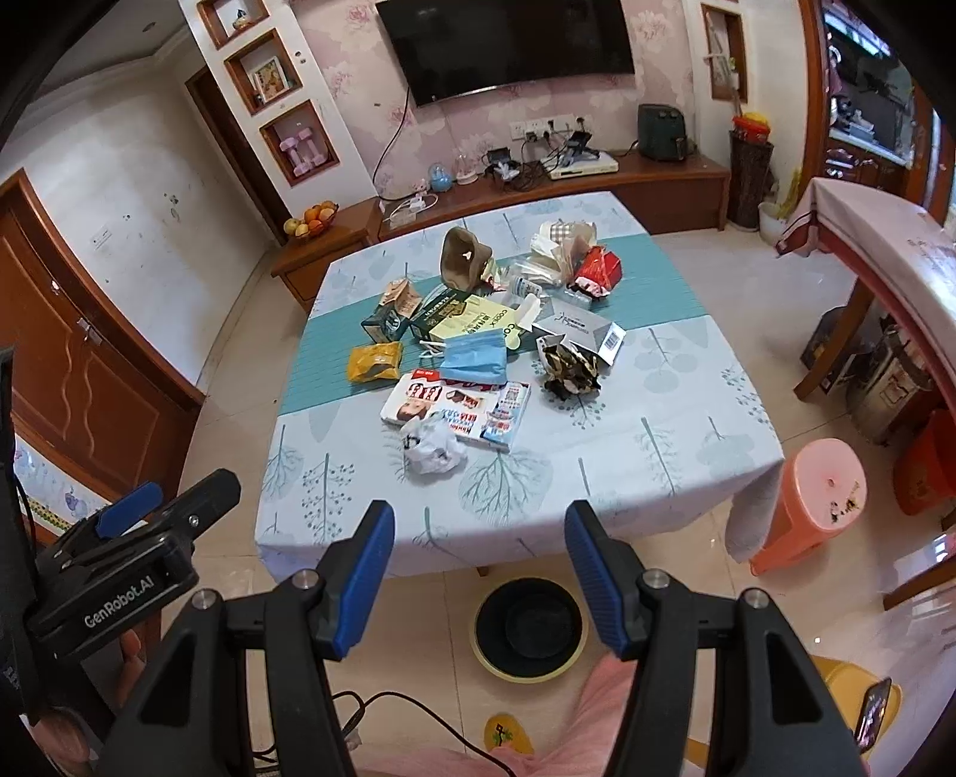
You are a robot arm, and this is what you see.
Suppose the dark crumpled wrapper at [571, 370] slid a tiny bit left within the picture. Would its on-screen distance from the yellow wrapper at [373, 363] grow? Answer: No
In the horizontal range covered by the dark crumpled wrapper at [571, 370] and the yellow wrapper at [373, 363], is the dark crumpled wrapper at [571, 370] at the right or left end? Answer: Right
